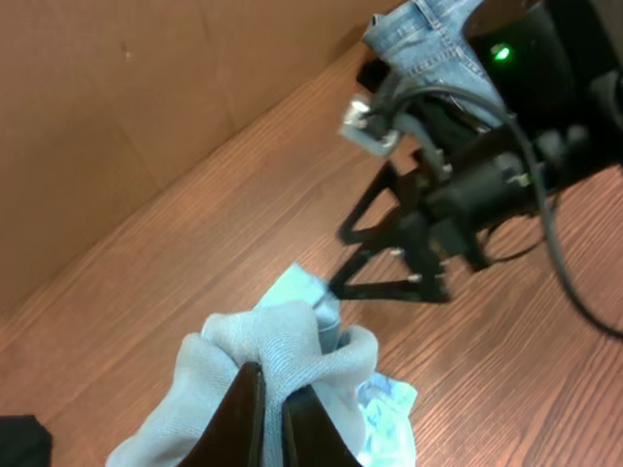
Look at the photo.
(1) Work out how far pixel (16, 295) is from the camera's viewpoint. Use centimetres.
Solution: 52.8
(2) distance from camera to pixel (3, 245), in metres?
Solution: 0.456
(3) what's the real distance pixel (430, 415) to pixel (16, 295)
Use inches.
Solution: 21.4
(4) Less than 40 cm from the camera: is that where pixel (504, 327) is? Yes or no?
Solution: No
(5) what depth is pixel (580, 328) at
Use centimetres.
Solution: 52.7
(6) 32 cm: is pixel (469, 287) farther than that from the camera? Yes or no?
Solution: Yes
